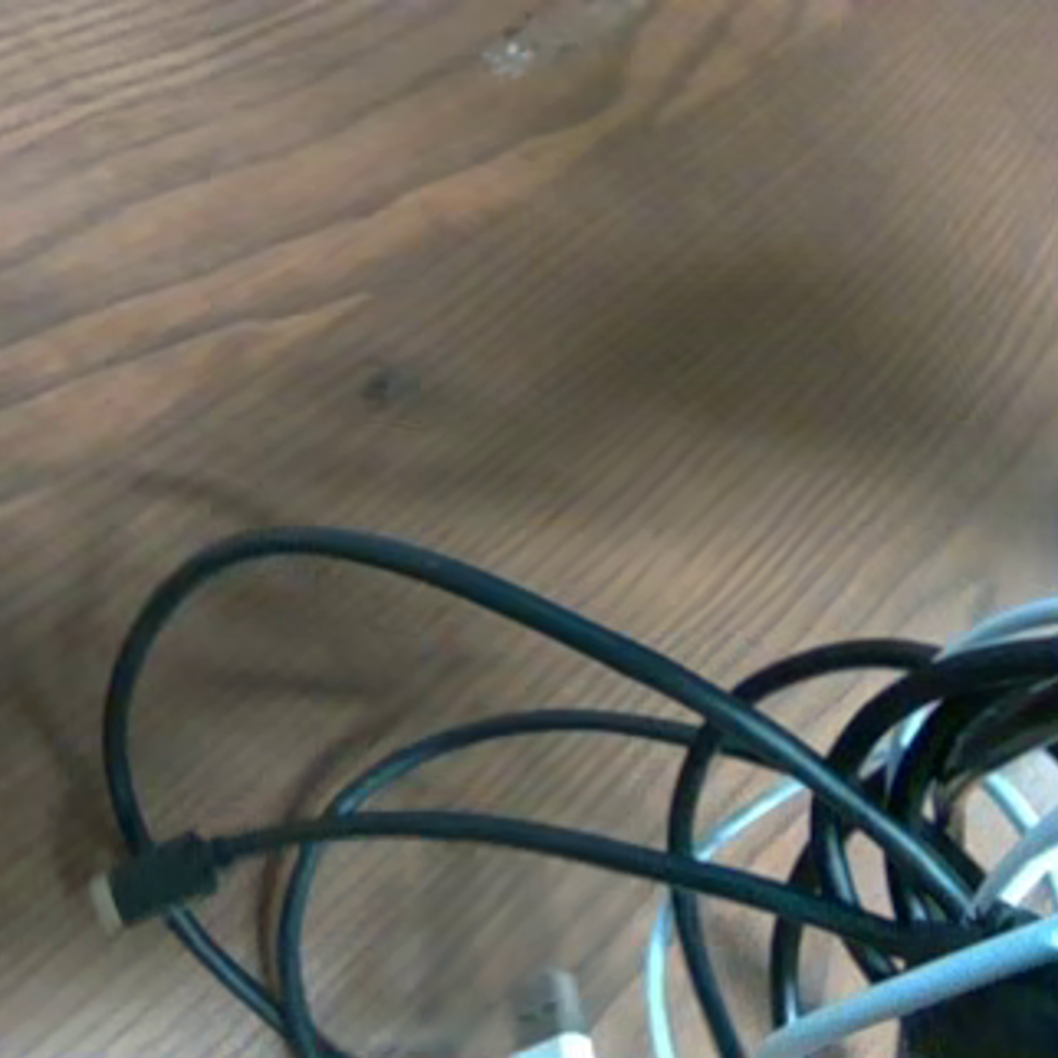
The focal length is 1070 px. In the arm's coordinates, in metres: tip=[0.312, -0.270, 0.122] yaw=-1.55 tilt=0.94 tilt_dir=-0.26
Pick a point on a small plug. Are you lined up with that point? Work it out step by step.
Small plug: at (162, 882)
Going straight down, the gripper lands at: (174, 1025)
Error right in the image ~ -0.006 m
Error up in the image ~ 0.026 m
Image right, in the arm's axes = (cos(yaw), sin(yaw)) = (cos(-1.55), sin(-1.55)) = (0.021, -1.000)
Image up, in the arm's axes = (-sin(yaw), cos(yaw)) = (1.000, 0.021)
Move = error right * image right + error up * image up = -0.006 * (0.021, -1.000) + 0.026 * (1.000, 0.021) = (0.026, 0.007) m
Target = tip + move = (0.312, -0.270) + (0.026, 0.007) = (0.338, -0.263) m
Distance to move = sqrt(0.026**2 + 0.007**2) = 0.027 m
Lined up (within 0.02 m)? 0.027 >= 0.02, so no
